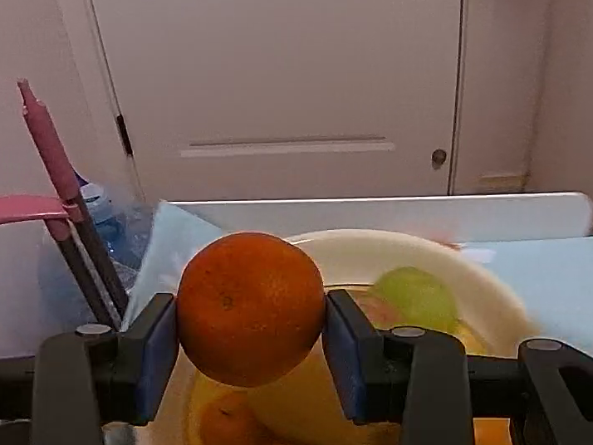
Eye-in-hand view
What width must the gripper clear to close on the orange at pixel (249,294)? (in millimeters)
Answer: ~32 mm
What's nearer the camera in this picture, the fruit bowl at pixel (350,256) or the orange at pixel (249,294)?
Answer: The orange
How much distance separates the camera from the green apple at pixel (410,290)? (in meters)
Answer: ~0.289 m
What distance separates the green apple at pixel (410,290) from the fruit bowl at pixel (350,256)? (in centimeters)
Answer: ~6.5 cm
